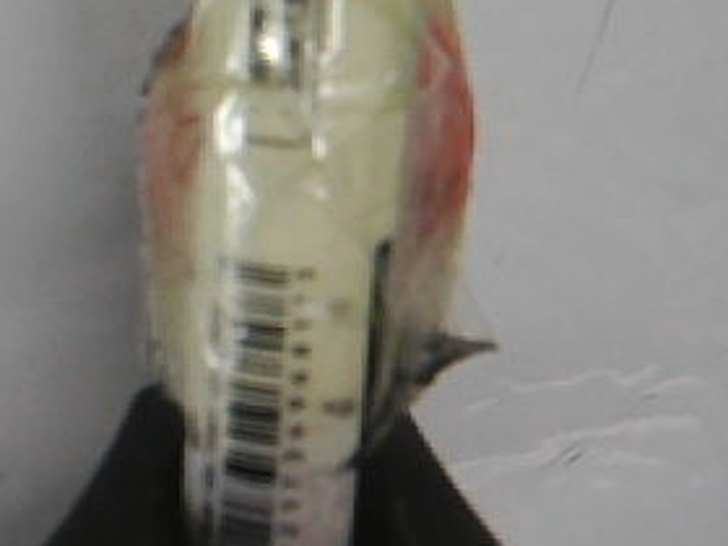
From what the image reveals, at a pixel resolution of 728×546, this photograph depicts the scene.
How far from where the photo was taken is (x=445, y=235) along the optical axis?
0.11 m

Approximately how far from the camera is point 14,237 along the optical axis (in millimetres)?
138

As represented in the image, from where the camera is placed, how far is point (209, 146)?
0.09m

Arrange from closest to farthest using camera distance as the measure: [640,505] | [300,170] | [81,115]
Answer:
[300,170], [81,115], [640,505]

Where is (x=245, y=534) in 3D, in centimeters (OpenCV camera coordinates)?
(-0.9, 1.9, 9.6)

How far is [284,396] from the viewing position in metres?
0.09

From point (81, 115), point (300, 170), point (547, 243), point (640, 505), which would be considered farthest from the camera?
point (640, 505)

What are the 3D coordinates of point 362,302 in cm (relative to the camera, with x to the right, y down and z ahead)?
(0.0, 0.2, 9.2)

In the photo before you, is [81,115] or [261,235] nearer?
[261,235]

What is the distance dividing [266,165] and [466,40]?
61 mm

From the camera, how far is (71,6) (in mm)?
130

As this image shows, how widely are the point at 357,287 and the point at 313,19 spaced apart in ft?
0.06

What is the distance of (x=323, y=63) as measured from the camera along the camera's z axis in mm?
86

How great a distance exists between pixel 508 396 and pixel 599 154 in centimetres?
3.3

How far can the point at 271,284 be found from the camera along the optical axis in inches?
3.54

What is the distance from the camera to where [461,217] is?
0.364 feet

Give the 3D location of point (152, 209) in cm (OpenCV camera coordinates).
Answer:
(-1.7, -0.5, 10.0)

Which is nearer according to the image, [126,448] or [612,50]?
[126,448]

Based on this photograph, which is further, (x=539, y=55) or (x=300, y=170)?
(x=539, y=55)

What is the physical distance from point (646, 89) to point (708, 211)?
0.02 m

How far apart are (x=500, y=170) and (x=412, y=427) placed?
0.05 metres

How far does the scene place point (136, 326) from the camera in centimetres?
14.7
